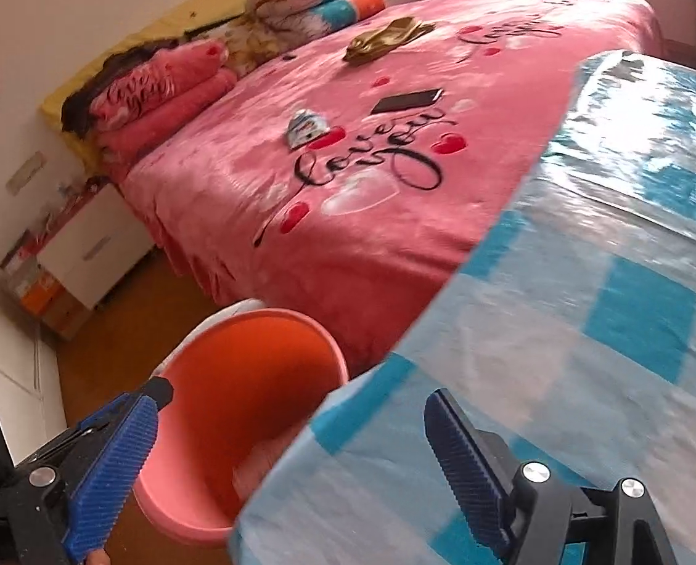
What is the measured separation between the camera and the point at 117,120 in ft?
3.96

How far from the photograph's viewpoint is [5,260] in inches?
51.18

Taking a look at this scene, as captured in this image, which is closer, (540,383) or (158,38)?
(540,383)

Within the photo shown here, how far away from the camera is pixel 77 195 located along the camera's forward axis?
1.55 metres

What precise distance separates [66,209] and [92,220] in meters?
0.24

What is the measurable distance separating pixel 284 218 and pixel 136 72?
1319mm

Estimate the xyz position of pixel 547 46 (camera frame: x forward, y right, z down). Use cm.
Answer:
(60.1, 43.5, -48.8)

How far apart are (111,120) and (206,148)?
0.60 meters

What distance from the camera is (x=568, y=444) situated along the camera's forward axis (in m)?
0.12

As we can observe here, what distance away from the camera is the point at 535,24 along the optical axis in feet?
2.43

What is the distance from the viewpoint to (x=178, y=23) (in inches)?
63.62

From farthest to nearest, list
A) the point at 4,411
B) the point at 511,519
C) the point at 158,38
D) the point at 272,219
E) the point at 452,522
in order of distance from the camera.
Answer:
the point at 158,38 > the point at 4,411 > the point at 272,219 > the point at 452,522 > the point at 511,519

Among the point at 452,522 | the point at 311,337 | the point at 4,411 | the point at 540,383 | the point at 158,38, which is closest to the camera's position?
the point at 452,522

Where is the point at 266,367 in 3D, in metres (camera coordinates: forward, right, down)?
(0.398, -0.088, 0.092)

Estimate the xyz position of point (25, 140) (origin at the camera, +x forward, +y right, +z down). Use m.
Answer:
(1.329, -1.625, -0.771)

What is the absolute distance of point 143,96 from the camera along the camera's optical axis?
4.066 feet

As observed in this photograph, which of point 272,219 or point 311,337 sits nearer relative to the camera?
point 311,337

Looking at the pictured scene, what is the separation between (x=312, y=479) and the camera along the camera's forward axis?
149mm

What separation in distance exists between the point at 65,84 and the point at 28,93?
0.709 ft

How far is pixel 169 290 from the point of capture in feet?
4.77

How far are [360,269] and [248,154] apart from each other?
1.774ft

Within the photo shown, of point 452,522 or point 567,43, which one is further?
point 567,43

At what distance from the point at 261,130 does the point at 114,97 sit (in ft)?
2.71
